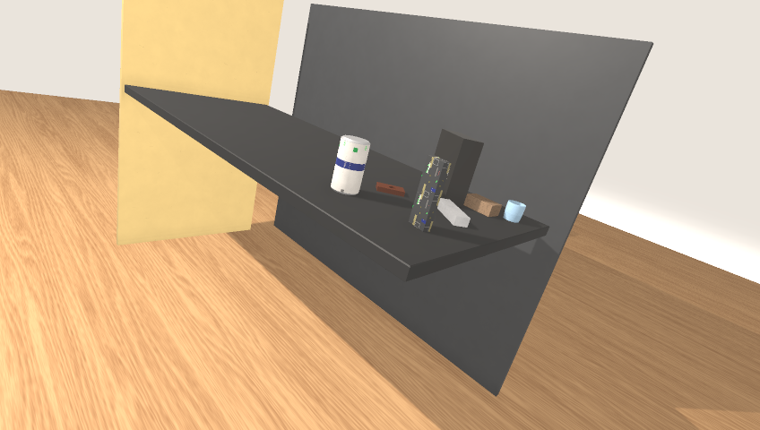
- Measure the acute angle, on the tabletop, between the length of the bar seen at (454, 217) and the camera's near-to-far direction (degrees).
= 17
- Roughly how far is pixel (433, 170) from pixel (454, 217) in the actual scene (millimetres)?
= 155
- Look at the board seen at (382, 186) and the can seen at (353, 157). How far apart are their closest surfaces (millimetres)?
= 64
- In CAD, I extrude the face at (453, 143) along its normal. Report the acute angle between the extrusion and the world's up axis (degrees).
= 90
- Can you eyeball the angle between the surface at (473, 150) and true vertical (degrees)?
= 0
